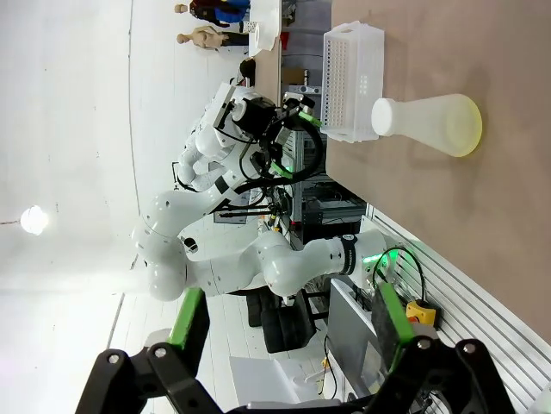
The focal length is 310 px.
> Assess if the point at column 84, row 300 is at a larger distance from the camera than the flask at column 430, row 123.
yes
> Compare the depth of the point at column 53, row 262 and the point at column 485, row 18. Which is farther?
the point at column 53, row 262
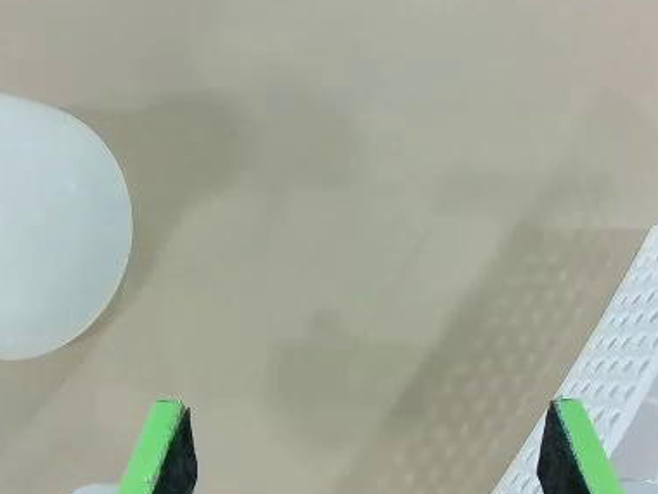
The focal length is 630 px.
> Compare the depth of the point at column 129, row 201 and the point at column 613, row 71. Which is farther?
the point at column 613, row 71
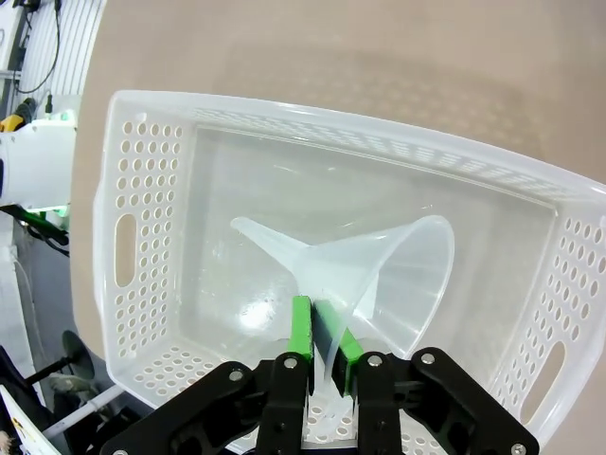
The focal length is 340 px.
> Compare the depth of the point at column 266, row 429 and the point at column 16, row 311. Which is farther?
the point at column 16, row 311
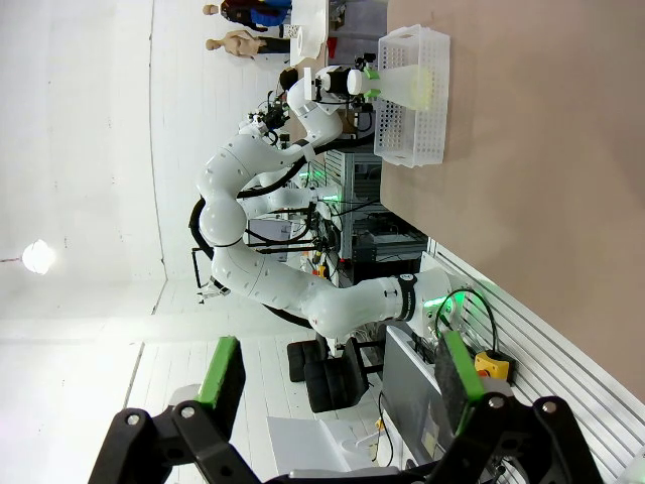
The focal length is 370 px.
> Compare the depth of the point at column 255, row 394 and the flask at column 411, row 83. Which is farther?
the point at column 255, row 394
